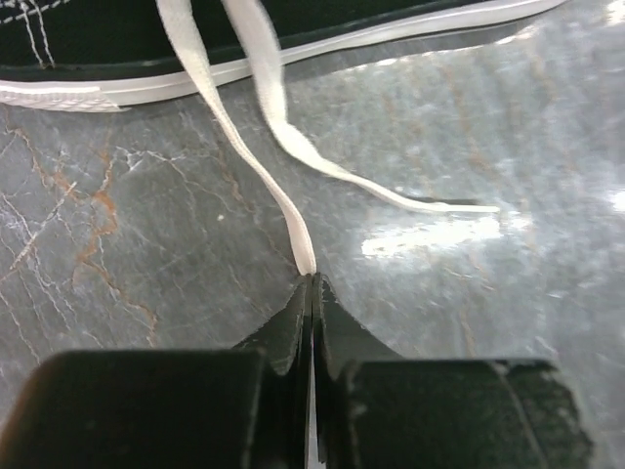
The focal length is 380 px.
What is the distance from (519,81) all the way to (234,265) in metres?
0.131

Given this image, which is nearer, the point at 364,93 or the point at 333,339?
the point at 333,339

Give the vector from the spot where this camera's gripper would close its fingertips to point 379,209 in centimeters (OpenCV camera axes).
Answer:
(2.6, -2.9, 0.2)

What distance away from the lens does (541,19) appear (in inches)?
5.50

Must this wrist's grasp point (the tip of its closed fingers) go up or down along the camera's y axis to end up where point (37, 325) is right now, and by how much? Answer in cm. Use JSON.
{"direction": "down", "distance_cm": 1.9}

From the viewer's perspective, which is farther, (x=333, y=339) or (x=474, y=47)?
(x=474, y=47)

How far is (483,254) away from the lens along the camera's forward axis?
0.156m

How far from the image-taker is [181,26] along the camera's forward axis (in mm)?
109

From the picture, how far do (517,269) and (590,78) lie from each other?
0.255ft

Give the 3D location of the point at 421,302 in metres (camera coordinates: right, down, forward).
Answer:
(0.043, 0.027, 0.159)

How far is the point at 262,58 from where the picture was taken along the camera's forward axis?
0.119m

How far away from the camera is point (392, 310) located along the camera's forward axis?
0.159 metres

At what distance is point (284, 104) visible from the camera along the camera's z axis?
0.141 meters

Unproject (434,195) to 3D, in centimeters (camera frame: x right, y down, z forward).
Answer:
(4.5, -1.6, 15.1)

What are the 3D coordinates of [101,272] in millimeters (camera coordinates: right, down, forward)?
(-88, 14, 154)

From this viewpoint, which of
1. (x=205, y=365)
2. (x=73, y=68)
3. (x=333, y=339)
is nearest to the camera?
(x=205, y=365)

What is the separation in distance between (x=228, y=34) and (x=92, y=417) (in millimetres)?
111

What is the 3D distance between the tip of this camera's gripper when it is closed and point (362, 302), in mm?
24

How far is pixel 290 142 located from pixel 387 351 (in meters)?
0.090

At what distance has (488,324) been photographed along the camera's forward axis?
16.2 centimetres

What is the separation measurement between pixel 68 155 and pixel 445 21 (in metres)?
0.144

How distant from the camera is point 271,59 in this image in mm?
120

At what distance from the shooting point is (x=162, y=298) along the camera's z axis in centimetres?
15.6

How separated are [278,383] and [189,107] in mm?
126

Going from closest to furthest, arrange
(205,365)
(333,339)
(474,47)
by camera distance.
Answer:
(205,365)
(333,339)
(474,47)

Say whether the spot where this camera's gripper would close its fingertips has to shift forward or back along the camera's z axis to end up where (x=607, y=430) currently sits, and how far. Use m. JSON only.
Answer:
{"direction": "forward", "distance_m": 0.023}

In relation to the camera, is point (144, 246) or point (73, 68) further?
point (144, 246)
